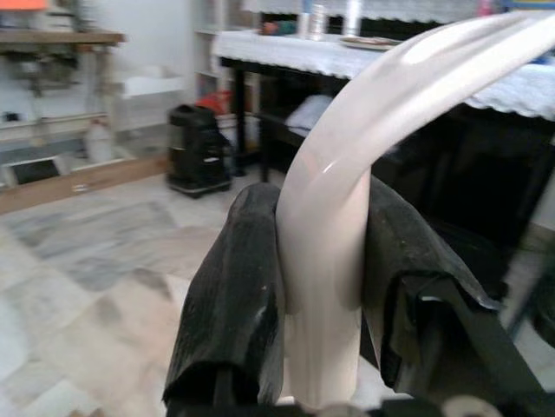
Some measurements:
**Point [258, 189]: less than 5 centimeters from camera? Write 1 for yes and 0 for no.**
0

